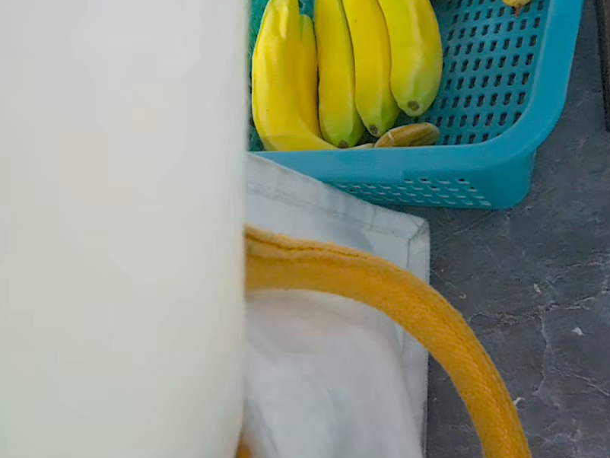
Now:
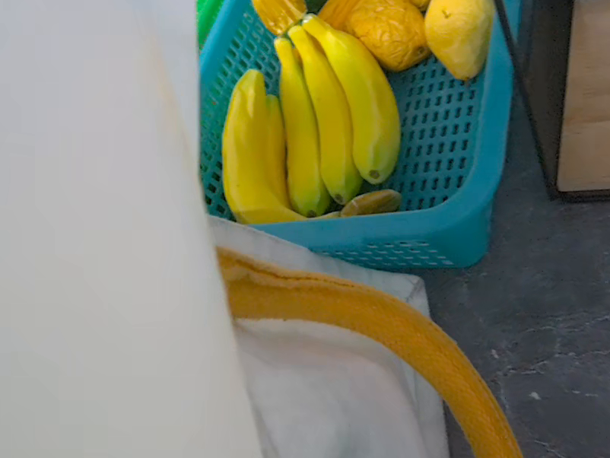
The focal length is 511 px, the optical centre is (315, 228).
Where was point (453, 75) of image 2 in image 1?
[504, 1]
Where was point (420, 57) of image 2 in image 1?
out of view
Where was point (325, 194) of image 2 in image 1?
[359, 124]
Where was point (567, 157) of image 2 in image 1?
out of view
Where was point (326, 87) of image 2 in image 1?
[364, 8]
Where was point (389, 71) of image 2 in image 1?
out of view
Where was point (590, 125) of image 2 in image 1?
out of view
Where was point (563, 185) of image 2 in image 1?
out of view
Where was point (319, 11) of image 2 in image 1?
out of view
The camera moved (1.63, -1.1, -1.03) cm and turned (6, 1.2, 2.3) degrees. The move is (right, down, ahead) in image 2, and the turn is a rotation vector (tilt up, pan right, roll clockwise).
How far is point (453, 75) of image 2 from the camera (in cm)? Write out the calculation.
In image 1: (504, 1)
Lens distortion: small, but non-square pixels can throw off triangulation
Depth ≈ 40.9 cm
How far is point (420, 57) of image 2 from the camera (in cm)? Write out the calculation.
In image 1: out of view, so can't triangulate
Depth ≈ 42.2 cm
